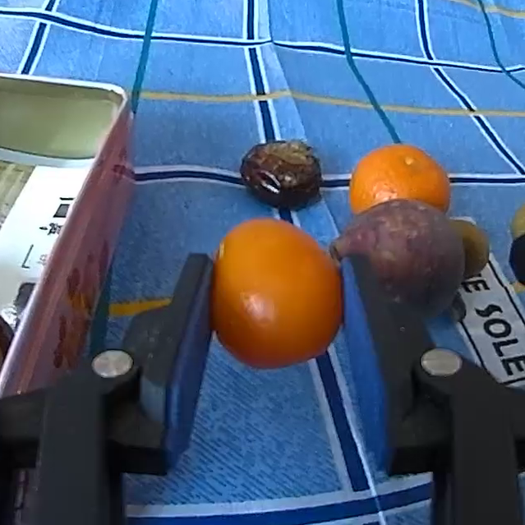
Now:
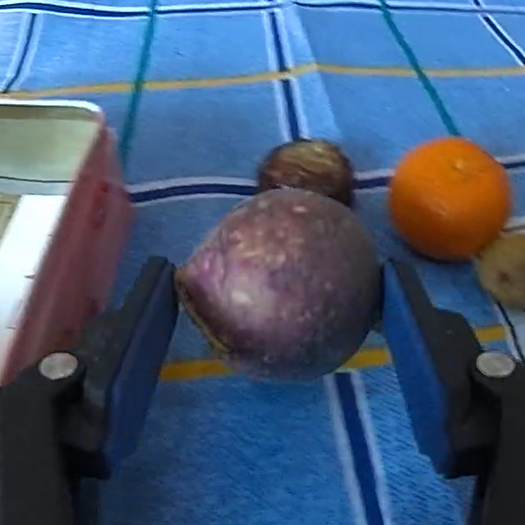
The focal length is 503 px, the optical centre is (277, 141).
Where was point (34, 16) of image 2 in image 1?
[42, 25]
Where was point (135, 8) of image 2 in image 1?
[132, 31]
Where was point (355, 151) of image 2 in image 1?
[322, 158]
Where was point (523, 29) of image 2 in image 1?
[469, 80]
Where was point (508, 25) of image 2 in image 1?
[456, 77]
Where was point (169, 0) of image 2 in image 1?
[162, 28]
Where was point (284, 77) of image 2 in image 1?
[262, 99]
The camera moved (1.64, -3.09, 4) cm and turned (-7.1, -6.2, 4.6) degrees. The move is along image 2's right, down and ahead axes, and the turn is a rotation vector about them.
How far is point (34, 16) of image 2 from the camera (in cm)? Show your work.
Same point in image 1: (42, 25)
Lens distortion: too large to triangulate
Depth: about 28.8 cm
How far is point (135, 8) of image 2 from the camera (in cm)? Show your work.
Same point in image 1: (132, 31)
Lens distortion: too large to triangulate
Depth: about 31.1 cm
